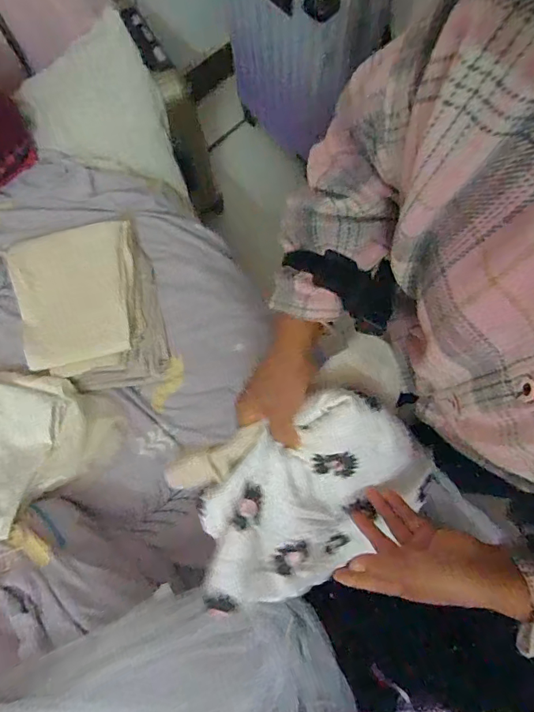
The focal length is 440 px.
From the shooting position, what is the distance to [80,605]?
2.066 ft

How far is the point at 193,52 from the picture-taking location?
1.425 metres

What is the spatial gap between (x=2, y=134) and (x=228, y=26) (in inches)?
35.04

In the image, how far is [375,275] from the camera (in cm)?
42.7

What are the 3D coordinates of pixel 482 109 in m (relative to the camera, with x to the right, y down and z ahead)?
(0.107, -0.122, 0.219)

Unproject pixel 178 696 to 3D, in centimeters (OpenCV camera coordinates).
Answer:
(-10.8, 41.6, 54.1)

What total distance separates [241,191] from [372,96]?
1.326 meters

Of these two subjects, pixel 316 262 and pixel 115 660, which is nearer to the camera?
pixel 316 262

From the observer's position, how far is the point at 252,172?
1589 millimetres

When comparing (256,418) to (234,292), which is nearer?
(256,418)

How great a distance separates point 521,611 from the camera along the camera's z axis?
1.221 ft

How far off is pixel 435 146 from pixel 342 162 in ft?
0.529

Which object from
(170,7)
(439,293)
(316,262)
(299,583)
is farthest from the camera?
(170,7)

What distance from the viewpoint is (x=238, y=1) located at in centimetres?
138.8

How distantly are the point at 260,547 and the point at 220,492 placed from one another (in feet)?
0.262

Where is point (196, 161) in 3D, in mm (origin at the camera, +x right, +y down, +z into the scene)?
(-238, -662, 1504)

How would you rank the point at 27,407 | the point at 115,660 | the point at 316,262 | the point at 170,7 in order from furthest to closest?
the point at 170,7, the point at 27,407, the point at 115,660, the point at 316,262

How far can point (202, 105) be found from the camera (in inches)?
59.36

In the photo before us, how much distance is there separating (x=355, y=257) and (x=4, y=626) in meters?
0.690

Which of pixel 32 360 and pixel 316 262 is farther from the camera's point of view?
pixel 32 360

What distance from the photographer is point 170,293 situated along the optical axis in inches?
35.03

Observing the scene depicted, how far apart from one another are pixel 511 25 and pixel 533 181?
0.228 feet

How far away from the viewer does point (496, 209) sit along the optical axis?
9.68 inches
